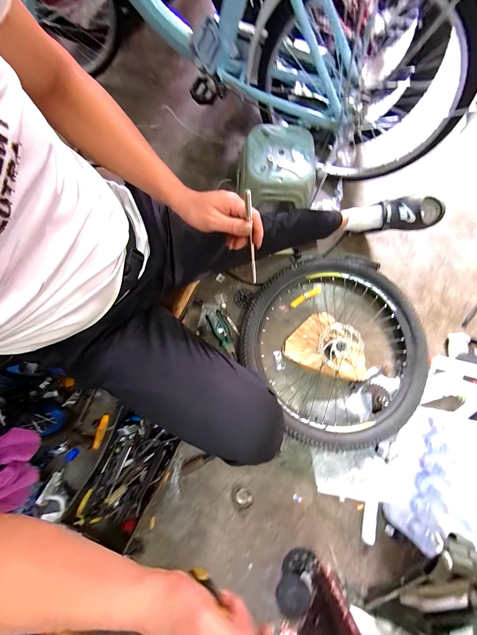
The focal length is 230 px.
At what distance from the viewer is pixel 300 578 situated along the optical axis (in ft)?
2.317

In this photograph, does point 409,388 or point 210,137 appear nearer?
point 409,388

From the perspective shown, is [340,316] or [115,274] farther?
[340,316]

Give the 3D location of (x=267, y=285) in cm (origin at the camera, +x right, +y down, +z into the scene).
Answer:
(10.2, -11.4, 80.3)

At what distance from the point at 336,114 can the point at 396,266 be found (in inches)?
24.40

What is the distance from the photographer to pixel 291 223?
28.19 inches

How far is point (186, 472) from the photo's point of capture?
0.731m

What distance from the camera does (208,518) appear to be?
772mm

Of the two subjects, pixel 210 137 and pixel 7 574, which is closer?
pixel 7 574

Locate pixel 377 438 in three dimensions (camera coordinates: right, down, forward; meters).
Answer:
(0.458, 0.399, 0.750)

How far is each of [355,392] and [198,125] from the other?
1218mm

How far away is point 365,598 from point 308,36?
1.529m

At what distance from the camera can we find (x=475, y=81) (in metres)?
0.514

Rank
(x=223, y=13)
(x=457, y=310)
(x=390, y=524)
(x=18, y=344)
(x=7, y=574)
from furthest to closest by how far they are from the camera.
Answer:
1. (x=457, y=310)
2. (x=390, y=524)
3. (x=223, y=13)
4. (x=18, y=344)
5. (x=7, y=574)

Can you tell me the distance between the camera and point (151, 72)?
986mm

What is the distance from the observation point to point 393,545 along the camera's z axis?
2.520 ft

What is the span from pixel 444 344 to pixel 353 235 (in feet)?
1.803

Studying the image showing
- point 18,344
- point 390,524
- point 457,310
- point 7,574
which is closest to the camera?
point 7,574

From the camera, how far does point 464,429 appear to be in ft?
2.198

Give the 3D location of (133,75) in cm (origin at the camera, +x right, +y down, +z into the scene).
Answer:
(-44.8, -103.8, 97.7)

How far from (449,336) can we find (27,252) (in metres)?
1.220

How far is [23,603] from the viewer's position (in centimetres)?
22.1

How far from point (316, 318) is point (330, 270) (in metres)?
0.186
